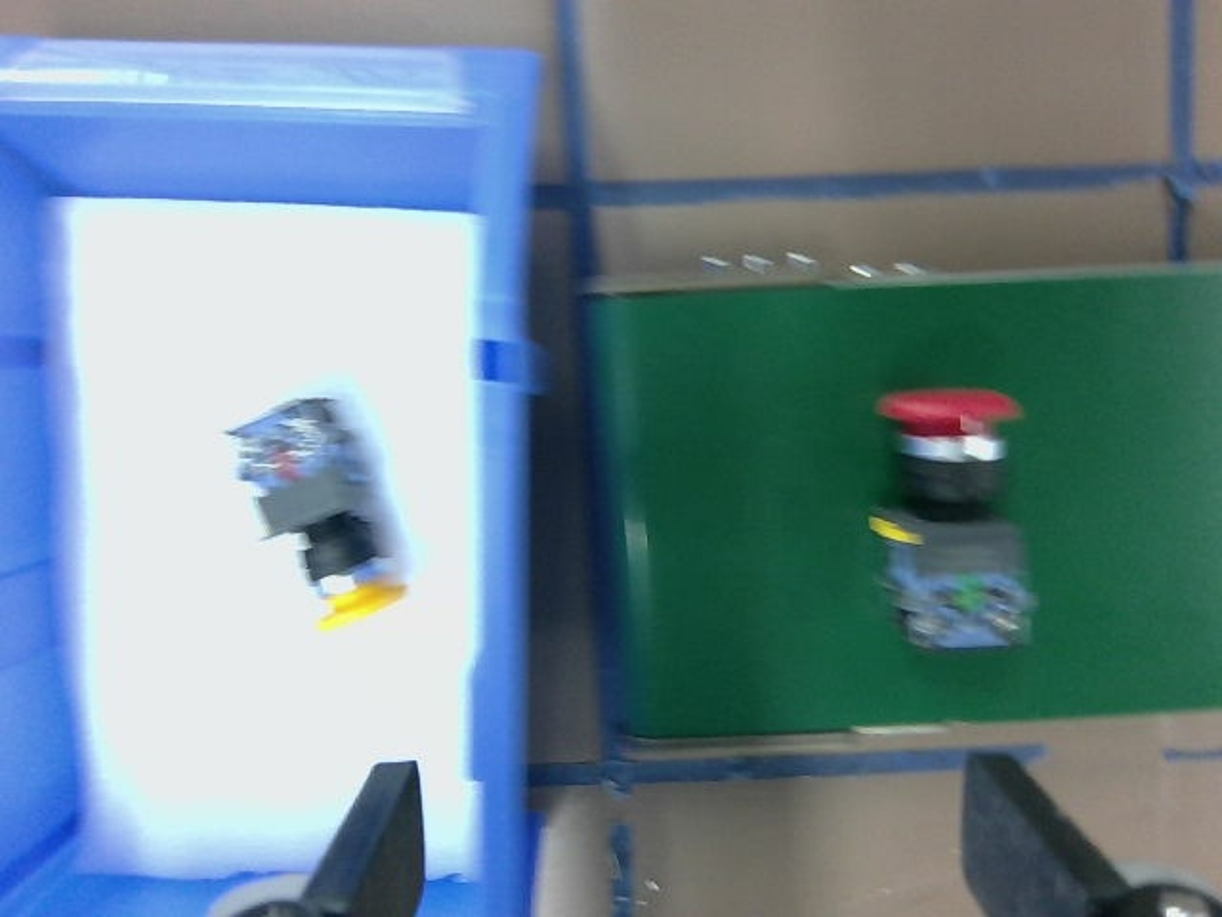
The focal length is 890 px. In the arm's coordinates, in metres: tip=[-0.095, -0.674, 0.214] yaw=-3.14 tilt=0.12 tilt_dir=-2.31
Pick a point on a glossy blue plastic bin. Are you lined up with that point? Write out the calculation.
Glossy blue plastic bin: pixel (413, 128)
Going straight down, the gripper lands at: (608, 586)
Error right in the image ≈ -0.066 m
Error up in the image ≈ 0.165 m
Image right, in the arm's axes = (cos(yaw), sin(yaw)) = (cos(-3.14), sin(-3.14)) = (-1.000, -0.002)
Image up, in the arm's axes = (-sin(yaw), cos(yaw)) = (0.002, -1.000)
Move = error right * image right + error up * image up = -0.066 * (-1.000, -0.002) + 0.165 * (0.002, -1.000) = (0.066, -0.165) m
Target = tip + move = (-0.095, -0.674) + (0.066, -0.165) = (-0.029, -0.839) m
Length of the move = sqrt(0.066^2 + (-0.165)^2) = 0.178 m
Lined up (within 0.02 m)? 0.178 >= 0.02, so no
